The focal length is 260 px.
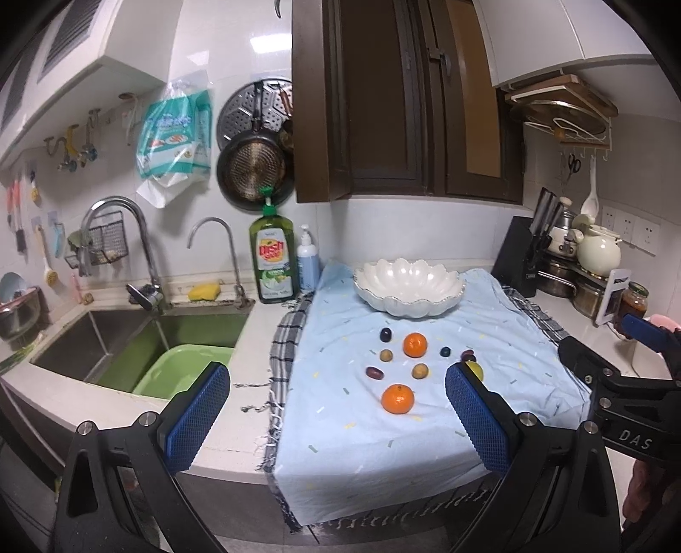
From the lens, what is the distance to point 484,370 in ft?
1.288

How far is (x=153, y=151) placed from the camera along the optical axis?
1.663 feet

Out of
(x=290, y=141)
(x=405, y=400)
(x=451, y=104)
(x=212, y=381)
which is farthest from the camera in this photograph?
(x=451, y=104)

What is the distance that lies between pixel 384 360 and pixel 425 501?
0.304 meters

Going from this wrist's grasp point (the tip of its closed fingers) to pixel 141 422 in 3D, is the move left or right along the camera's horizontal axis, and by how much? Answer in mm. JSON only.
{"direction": "left", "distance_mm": 65}

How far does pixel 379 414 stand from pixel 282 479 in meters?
0.160

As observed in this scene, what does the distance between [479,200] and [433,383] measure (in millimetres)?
667

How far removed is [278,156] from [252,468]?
25.58 inches

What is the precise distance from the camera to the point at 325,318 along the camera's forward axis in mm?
582

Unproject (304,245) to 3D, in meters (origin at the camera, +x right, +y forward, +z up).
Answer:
(-0.086, 0.677, 0.115)

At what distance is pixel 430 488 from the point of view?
29.5 cm

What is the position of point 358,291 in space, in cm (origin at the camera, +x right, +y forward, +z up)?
(4.9, 60.0, -0.4)

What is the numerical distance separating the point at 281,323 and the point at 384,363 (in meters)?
0.248

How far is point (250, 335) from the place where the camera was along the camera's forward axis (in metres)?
0.539

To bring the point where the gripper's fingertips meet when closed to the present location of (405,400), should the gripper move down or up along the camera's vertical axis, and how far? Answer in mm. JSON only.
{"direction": "down", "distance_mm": 118}

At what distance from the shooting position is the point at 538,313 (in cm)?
54.9

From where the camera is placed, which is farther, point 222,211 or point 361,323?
point 222,211

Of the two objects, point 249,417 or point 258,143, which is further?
point 258,143

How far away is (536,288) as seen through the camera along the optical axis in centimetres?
63.5

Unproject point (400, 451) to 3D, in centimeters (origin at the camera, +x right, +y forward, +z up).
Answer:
(7.8, 27.4, -20.1)

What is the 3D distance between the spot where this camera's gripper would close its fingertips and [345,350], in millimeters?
354

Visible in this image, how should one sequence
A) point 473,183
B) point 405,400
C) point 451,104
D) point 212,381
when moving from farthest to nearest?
1. point 473,183
2. point 451,104
3. point 405,400
4. point 212,381

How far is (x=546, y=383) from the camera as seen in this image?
12.87 inches

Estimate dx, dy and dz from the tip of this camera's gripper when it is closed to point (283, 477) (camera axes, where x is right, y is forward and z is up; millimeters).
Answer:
(-65, 121, -193)

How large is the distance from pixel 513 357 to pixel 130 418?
2.309ft

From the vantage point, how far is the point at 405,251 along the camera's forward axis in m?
0.766

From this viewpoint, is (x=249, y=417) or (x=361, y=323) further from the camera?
(x=361, y=323)
